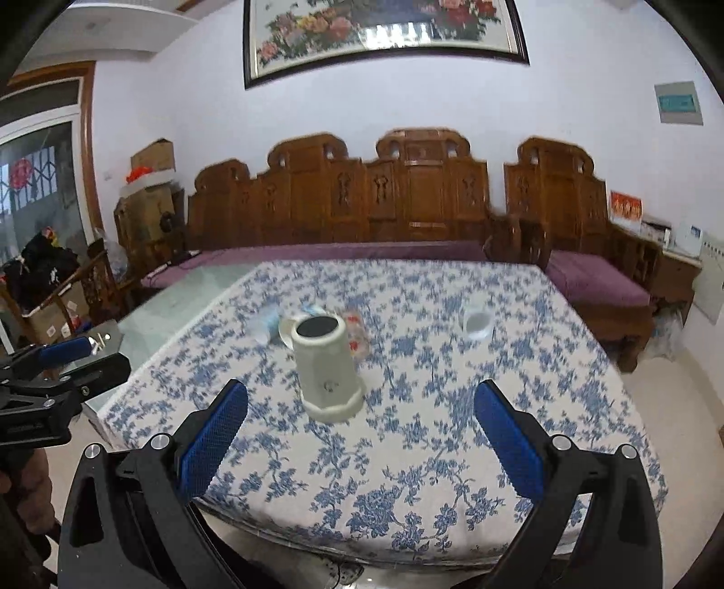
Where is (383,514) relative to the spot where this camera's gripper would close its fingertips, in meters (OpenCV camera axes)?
(0.024, 0.188, 0.109)

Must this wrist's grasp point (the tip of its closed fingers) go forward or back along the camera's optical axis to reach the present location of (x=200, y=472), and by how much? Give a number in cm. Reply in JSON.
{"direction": "back", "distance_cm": 6.3}

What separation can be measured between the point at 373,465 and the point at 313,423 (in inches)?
4.23

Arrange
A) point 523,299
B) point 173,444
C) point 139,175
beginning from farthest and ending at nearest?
point 139,175
point 523,299
point 173,444

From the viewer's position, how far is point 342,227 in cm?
156.6

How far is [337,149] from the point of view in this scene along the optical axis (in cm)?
144.7

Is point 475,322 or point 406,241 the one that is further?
point 406,241

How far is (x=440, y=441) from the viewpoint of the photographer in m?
0.32

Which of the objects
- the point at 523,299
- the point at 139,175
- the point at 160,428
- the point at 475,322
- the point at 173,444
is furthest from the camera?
the point at 139,175

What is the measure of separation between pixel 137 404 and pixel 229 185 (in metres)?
1.74

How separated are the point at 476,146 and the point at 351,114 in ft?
2.42

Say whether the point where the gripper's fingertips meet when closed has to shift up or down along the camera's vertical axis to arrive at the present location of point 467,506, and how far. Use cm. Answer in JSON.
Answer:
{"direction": "down", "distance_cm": 18.4}

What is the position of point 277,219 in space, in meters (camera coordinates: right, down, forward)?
(-0.528, -0.543, 1.660)

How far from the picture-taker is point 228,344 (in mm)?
551

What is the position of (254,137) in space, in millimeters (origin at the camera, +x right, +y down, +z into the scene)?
(-713, -1132, 1535)

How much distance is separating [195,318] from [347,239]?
107.1 cm

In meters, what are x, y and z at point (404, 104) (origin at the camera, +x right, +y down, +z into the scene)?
(0.248, -1.133, 1.262)

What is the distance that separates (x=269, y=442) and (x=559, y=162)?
1.77 metres

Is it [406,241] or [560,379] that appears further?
[406,241]

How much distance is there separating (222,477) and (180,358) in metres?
0.33

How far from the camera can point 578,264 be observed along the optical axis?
102.0 cm

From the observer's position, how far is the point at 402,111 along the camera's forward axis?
1.29m

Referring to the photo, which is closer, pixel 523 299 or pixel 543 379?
pixel 543 379

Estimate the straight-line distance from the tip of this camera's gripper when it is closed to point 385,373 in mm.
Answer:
328

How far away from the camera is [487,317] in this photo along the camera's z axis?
1.582 feet

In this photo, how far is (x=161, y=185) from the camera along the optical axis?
1.61 meters

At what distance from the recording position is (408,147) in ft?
4.43
